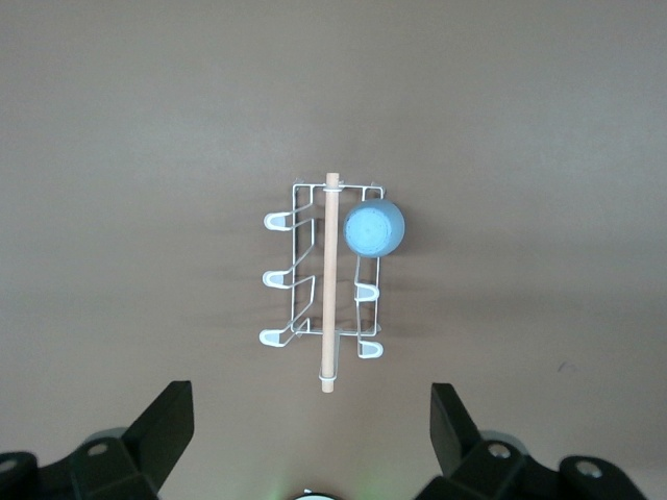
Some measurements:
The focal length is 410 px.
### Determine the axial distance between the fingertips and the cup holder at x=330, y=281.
~286 mm

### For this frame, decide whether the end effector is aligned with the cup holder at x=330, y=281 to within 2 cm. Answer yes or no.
yes

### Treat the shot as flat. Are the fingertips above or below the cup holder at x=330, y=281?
below

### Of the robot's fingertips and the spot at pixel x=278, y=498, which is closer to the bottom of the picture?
the spot at pixel x=278, y=498

